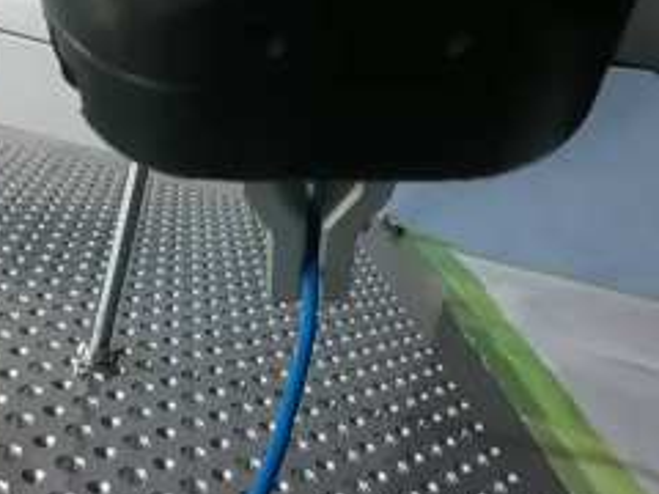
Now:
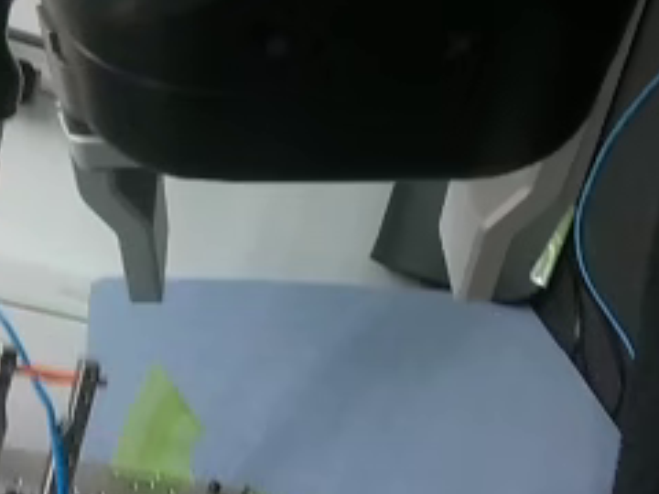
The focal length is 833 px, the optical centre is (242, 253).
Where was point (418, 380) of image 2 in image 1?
[576, 149]
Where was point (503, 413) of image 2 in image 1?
out of view
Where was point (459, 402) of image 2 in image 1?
[619, 171]
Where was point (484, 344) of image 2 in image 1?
[654, 119]
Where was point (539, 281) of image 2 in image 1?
out of view
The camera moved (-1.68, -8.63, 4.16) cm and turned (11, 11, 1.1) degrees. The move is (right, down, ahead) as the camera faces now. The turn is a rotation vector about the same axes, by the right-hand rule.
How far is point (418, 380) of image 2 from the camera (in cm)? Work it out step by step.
Match in image 1: (576, 149)
Lens distortion: small
Without the rotation = (576, 149) rotated by (-11, -11, -1.1) degrees = (399, 307)
Parallax in y = 307 - 380 = -73 px
Pixels from centre = 307 - 253 = 54 px
Depth = (focal length * move down - pixels from centre * move ahead) / parallax = (833 * (-8.63) - 54 * 4.16) / (-73) = (-7188.79 - 224.64) / (-73) = -7413.43 / (-73) = 101.6 cm
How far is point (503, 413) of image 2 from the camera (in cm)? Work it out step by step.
Match in image 1: out of view, so can't triangulate
Depth: about 100.6 cm
